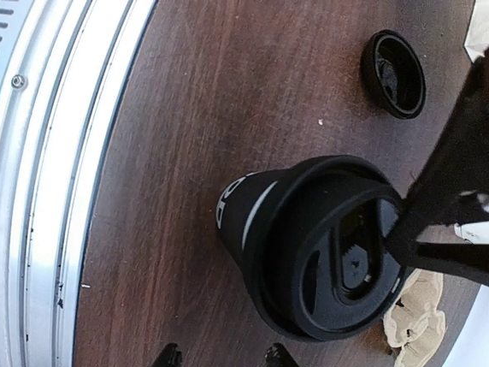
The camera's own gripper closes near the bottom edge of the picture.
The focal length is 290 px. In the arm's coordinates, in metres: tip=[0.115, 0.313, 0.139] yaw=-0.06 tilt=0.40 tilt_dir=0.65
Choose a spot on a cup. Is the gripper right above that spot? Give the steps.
Cup: pixel (318, 244)
Where the gripper would land: (171, 251)
Offset right in the picture ≈ 0.037 m
Offset up in the picture ≈ 0.038 m
Picture right, in the arm's axes = (cos(yaw), sin(yaw)) = (cos(-0.06), sin(-0.06)) = (0.998, -0.060)
Picture up, in the arm's axes = (-sin(yaw), cos(yaw)) = (0.060, 0.998)
Move = offset right × picture right + offset up × picture up = 0.037 × (0.998, -0.060) + 0.038 × (0.060, 0.998) = (0.039, 0.036) m
New position = tip + move = (0.115, 0.313) + (0.039, 0.036) = (0.154, 0.349) m
Distance to move = √(0.039² + 0.036²) = 0.053 m
Lined up (within 0.02 m)? 0.053 ≥ 0.02, so no
